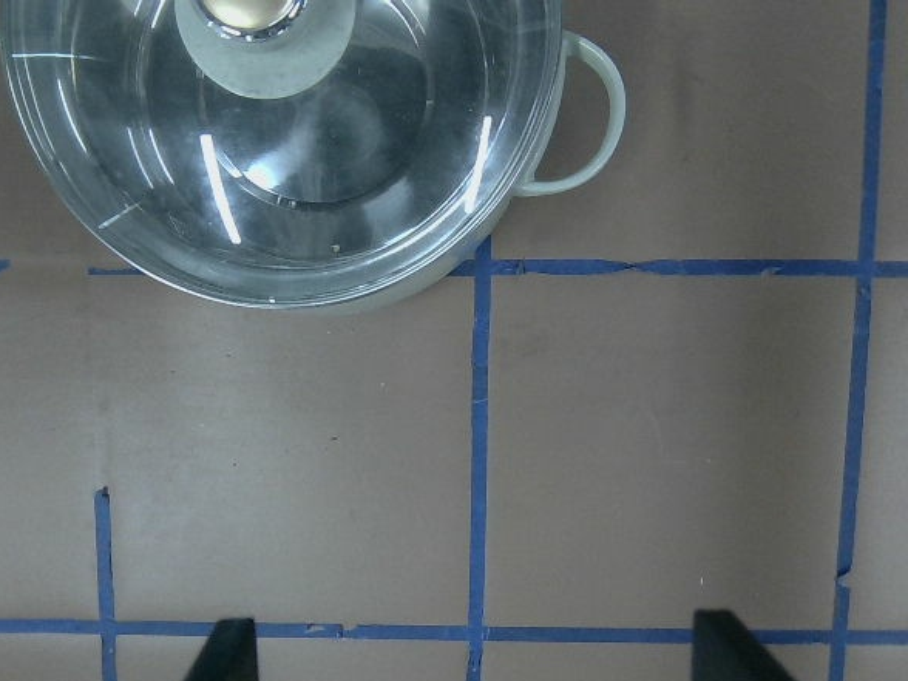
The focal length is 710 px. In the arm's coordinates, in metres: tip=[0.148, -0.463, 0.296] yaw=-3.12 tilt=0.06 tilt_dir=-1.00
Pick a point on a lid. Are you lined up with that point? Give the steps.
Lid: at (271, 153)
Going straight down, the gripper lands at: (453, 442)
Gap right in the image ≈ -0.104 m
Gap up in the image ≈ 0.176 m
Image right, in the arm's axes = (cos(yaw), sin(yaw)) = (cos(-3.12), sin(-3.12)) = (-1.000, -0.022)
Image up, in the arm's axes = (-sin(yaw), cos(yaw)) = (0.022, -1.000)
Move = gap right × image right + gap up × image up = -0.104 × (-1.000, -0.022) + 0.176 × (0.022, -1.000) = (0.108, -0.174) m
Goal = tip + move = (0.148, -0.463) + (0.108, -0.174) = (0.256, -0.637) m
Distance to move = √(0.108² + (-0.174)²) = 0.205 m
Lined up (within 0.02 m)? 0.205 ≥ 0.02, so no
